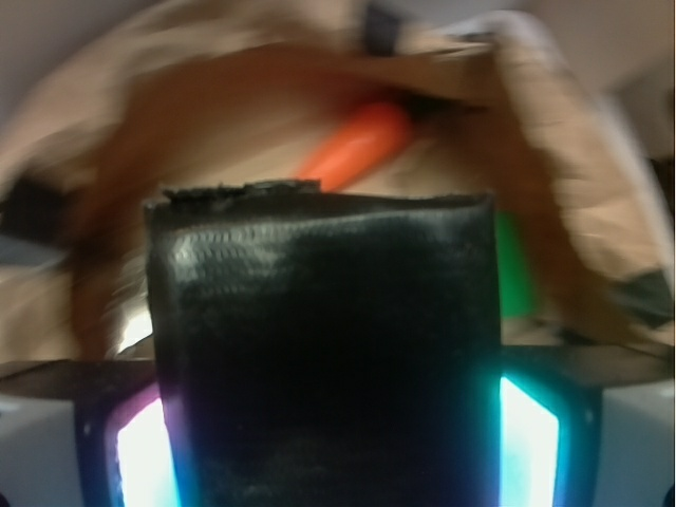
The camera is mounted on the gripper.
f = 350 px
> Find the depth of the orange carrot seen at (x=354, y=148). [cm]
19.1
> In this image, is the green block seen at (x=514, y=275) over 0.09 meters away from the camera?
Yes
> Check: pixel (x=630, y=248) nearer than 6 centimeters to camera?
No
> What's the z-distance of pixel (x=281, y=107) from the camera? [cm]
19.8
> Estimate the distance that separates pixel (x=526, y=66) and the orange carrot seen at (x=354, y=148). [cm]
10.3
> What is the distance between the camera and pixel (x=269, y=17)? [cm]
11.7
